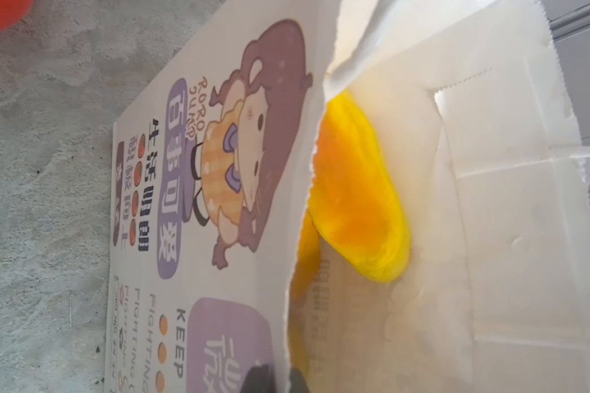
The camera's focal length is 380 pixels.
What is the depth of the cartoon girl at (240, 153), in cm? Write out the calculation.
Physical size ≈ 6.3 cm
Edge pixels: (217, 228), (283, 20)
Apparent size = √((283 − 217)² + (228 − 20)²) = 218 px
Depth = focal length × physical size ÷ apparent size = 380 × 6.3 ÷ 218 = 11.0 cm
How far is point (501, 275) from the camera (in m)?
0.188
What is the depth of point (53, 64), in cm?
30.0
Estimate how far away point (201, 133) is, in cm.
14.4
